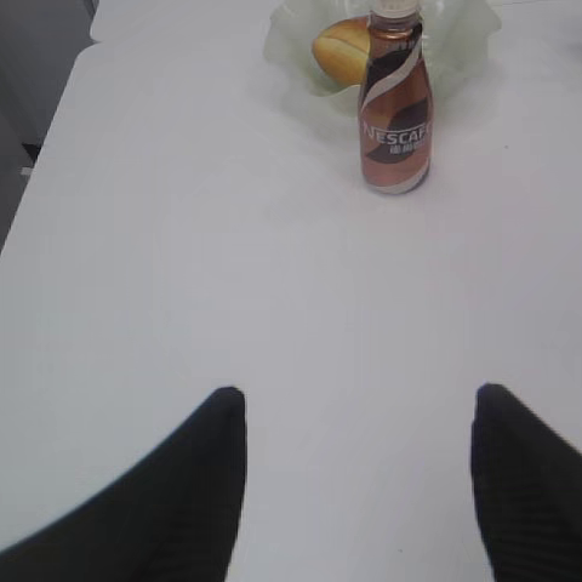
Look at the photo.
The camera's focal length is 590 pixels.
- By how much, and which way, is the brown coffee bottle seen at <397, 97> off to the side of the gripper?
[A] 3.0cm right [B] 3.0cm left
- [A] 3.0cm right
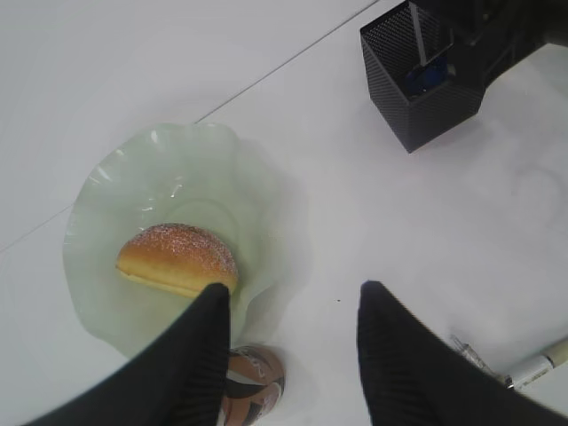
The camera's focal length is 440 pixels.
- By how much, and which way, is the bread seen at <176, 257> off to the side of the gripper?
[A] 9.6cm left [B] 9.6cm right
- [A] 9.6cm left
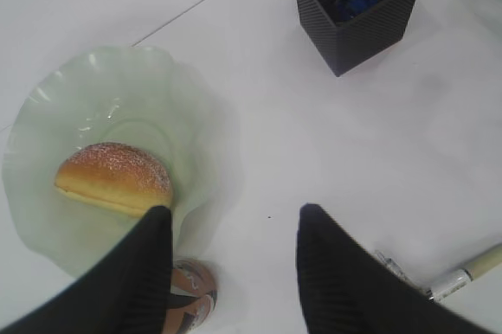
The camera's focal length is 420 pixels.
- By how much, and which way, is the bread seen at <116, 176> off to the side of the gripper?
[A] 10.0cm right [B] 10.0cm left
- [B] 10.0cm left
